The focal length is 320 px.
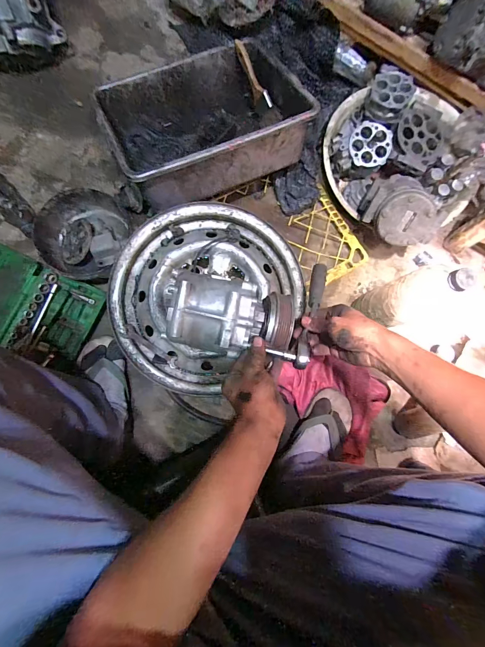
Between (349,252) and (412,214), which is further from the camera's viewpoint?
(349,252)

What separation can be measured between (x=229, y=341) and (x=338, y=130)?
2.006 feet

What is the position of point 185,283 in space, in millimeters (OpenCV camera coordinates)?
(-80, -57, 445)

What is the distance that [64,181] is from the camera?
0.746 metres

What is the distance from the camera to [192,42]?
788mm

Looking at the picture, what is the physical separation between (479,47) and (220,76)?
0.514m

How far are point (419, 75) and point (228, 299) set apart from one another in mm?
690

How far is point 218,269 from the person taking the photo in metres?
0.610

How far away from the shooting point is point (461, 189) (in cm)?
70.2

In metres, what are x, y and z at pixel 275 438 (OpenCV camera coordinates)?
(0.040, 0.138, 0.380)

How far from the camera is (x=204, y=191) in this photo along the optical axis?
639 millimetres

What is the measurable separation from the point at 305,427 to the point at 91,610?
0.477 meters

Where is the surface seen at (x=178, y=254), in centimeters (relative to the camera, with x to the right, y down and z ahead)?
(-11.9, -12.9, 59.3)

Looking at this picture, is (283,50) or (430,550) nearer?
(430,550)

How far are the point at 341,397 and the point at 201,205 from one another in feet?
1.607

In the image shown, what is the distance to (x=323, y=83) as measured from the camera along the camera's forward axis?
2.474ft

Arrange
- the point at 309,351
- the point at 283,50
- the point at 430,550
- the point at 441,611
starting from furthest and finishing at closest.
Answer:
the point at 283,50, the point at 309,351, the point at 430,550, the point at 441,611

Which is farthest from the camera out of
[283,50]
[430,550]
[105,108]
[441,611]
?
[283,50]

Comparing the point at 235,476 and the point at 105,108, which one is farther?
the point at 105,108

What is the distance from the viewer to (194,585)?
287mm

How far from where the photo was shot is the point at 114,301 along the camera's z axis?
0.575m

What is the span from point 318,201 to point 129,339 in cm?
54.2

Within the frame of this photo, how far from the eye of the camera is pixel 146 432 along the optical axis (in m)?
0.678
